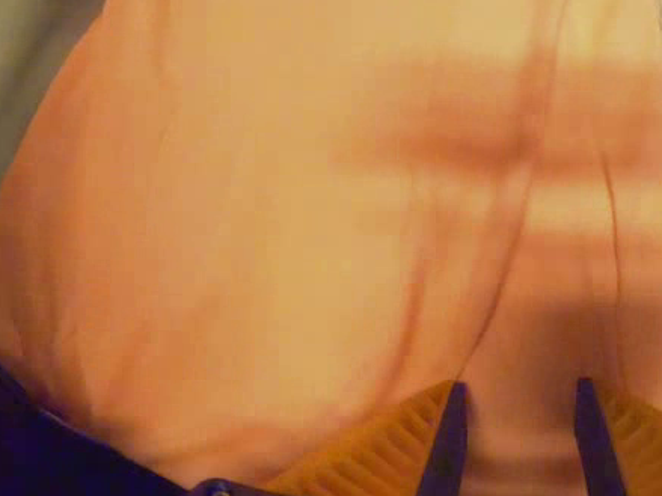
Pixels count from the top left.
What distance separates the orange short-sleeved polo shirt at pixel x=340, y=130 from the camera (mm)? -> 178 mm
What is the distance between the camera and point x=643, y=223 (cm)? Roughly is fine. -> 13 cm
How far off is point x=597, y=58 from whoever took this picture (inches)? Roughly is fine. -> 6 in
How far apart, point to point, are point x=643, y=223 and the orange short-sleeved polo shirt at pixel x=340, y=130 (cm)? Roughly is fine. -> 12 cm
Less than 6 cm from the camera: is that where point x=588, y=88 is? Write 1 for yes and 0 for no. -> 0
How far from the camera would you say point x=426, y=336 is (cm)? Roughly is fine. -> 16 cm
